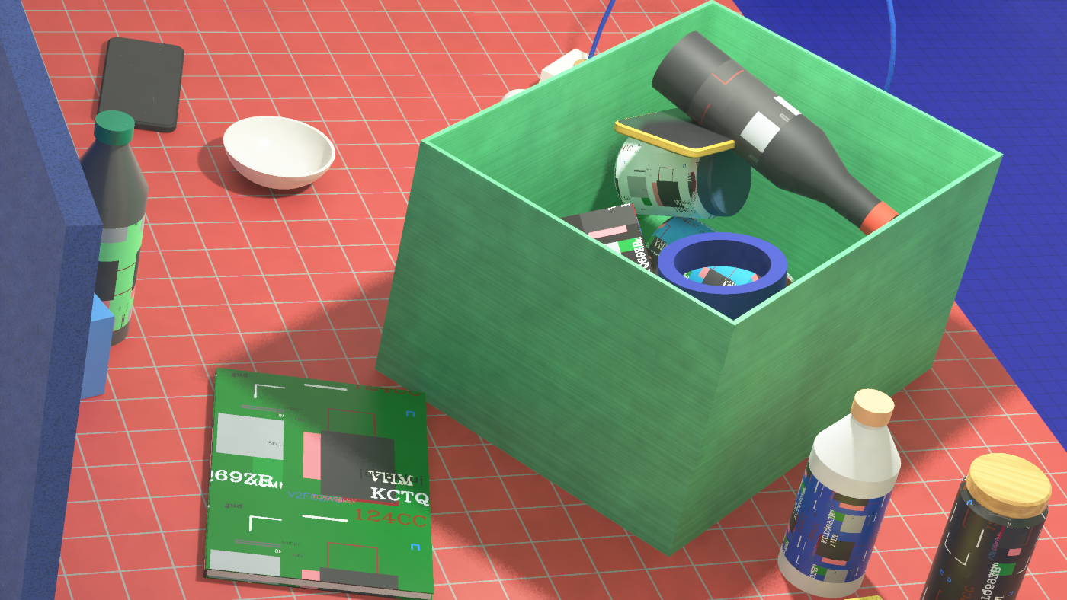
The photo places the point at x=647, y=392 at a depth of 2.13 m.
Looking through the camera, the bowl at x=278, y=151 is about 2.53 m away.
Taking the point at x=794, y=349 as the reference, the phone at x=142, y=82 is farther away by 0.41 m.
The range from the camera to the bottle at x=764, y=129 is 2.33 m.
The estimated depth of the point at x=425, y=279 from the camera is 2.23 m.
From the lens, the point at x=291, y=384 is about 2.25 m away.
